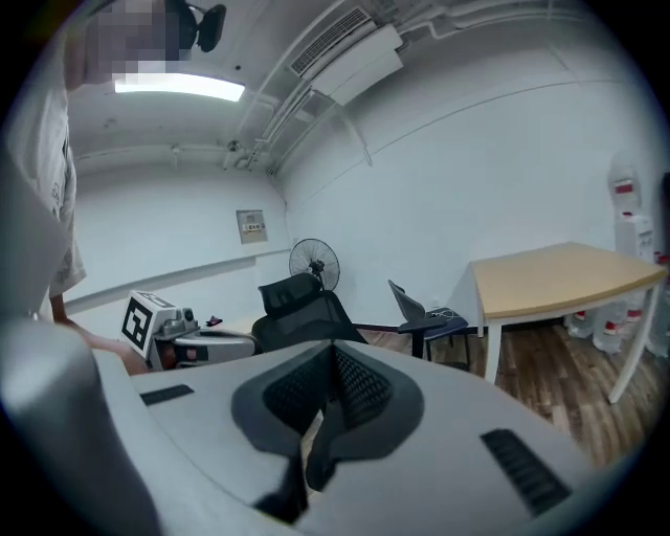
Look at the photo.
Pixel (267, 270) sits 2.50 metres from the camera.
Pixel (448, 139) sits 1.05 metres from the camera.
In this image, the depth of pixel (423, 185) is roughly 1.34 metres.
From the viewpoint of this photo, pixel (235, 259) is 2.11 metres away.
